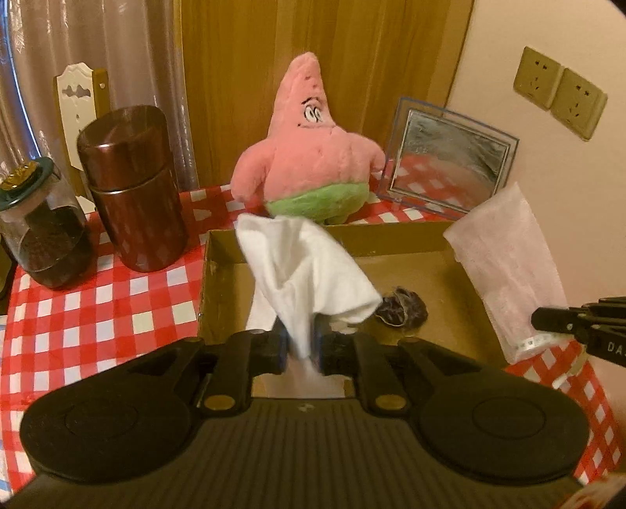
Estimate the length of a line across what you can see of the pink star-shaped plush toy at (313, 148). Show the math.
Actual size ≈ 16.1 cm
Edges: (269, 125), (370, 179)
Size in the image = √((370 − 269)² + (179 − 125)²) = 115 px
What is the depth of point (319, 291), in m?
0.14
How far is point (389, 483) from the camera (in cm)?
3.6
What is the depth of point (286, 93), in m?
0.36
